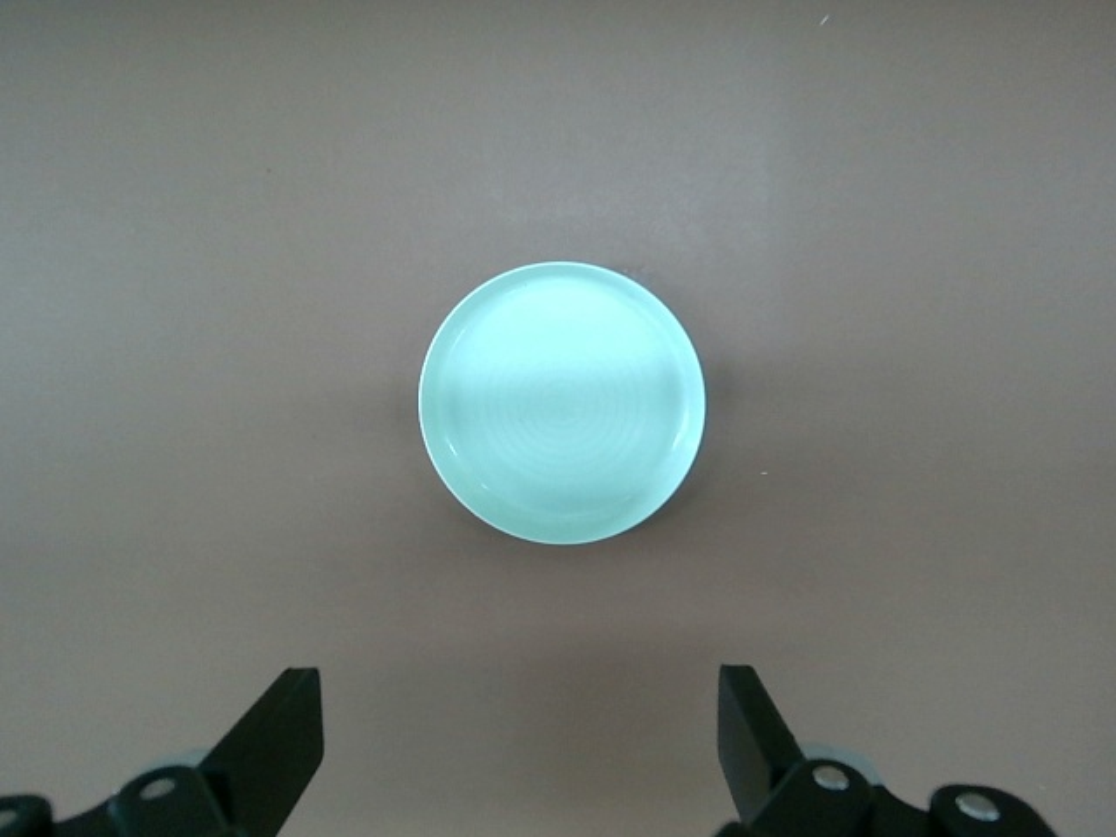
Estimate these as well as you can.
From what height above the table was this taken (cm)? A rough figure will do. 44 centimeters
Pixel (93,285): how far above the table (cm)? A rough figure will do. 0 centimeters
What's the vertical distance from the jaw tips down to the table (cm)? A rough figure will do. 29 centimeters
